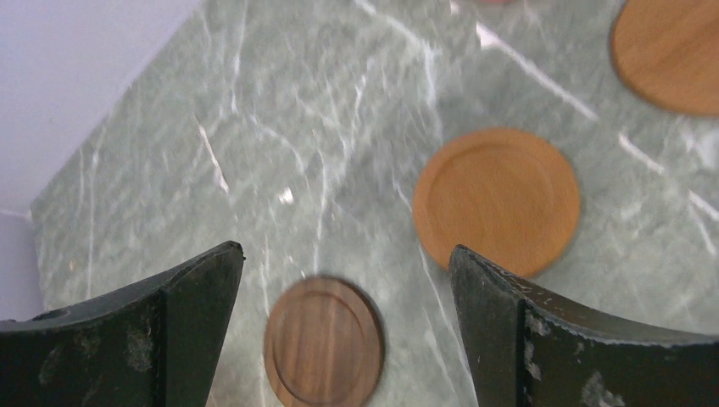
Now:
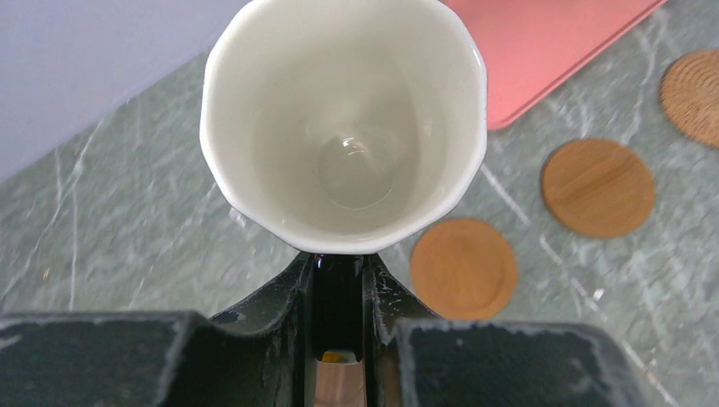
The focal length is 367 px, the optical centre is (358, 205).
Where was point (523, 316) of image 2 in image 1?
[601, 271]
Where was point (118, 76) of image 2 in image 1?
[115, 60]
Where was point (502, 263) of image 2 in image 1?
[552, 184]
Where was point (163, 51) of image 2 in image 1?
[150, 23]
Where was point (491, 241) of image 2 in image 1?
[531, 153]
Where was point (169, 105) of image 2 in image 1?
[162, 79]
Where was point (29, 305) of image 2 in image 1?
[60, 298]
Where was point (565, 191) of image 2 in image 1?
[659, 50]
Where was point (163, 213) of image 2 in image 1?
[157, 190]
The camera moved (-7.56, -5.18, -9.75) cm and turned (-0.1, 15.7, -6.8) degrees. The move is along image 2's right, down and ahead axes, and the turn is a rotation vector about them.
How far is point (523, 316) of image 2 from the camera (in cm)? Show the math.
In image 1: (601, 271)
Lens distortion: small
Corrected for the turn = (601, 271) rotated by (0.1, -15.7, 6.8) degrees = (468, 282)
Disparity in x = 468 - 523 = -55 px
Pixels from centre = 468 - 358 = 110 px
Depth = (focal length * move right - pixels from centre * move ahead) / disparity = (367 * (-7.56) - 110 * (-9.75)) / (-55) = (-2774.52 - (-1072.5)) / (-55) = -1702.02 / (-55) = 30.9 cm
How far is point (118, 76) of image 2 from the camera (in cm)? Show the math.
In image 1: (115, 60)
Lens distortion: small
Corrected for the turn = (115, 60) rotated by (0.1, -15.7, 6.8) degrees = (-40, -22)
Disparity in x = -40 - 118 = -158 px
Pixels from centre = -40 - 358 = -398 px
Depth = (focal length * move right - pixels from centre * move ahead) / disparity = (367 * (-7.56) - (-398) * (-9.75)) / (-158) = (-2774.52 - 3880.5) / (-158) = -6655.02 / (-158) = 42.1 cm
